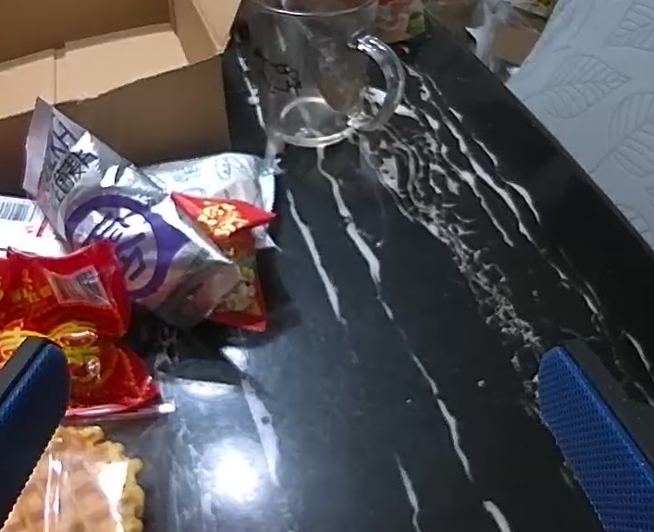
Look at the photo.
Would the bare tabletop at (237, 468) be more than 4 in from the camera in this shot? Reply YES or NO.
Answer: YES
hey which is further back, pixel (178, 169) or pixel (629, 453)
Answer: Pixel (178, 169)
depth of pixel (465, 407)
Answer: 10.7 in
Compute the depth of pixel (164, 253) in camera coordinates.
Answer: 9.8 in
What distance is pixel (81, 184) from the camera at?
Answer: 9.7 in
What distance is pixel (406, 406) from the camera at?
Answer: 10.8 in
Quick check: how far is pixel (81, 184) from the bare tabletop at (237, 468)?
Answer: 5.9 in
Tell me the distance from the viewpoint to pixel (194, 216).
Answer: 10.6 in
